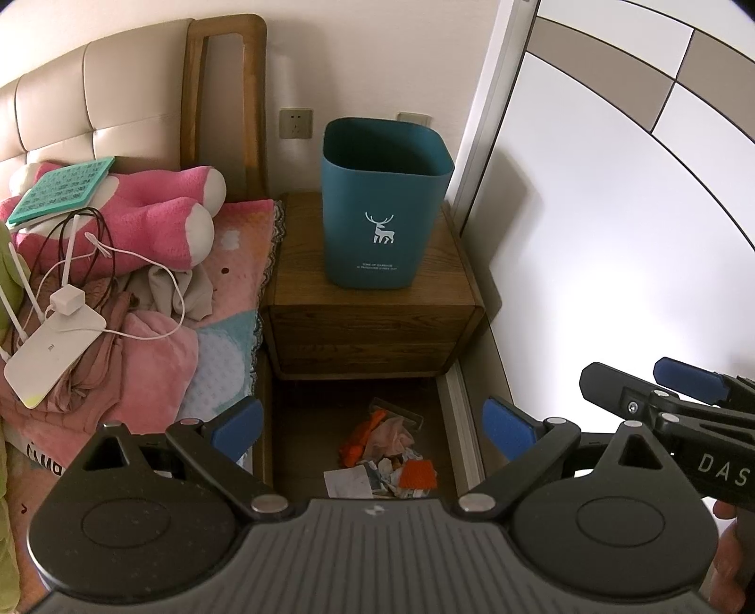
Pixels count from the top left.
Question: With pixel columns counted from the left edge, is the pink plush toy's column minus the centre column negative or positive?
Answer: negative

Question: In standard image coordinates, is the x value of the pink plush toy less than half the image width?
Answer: yes

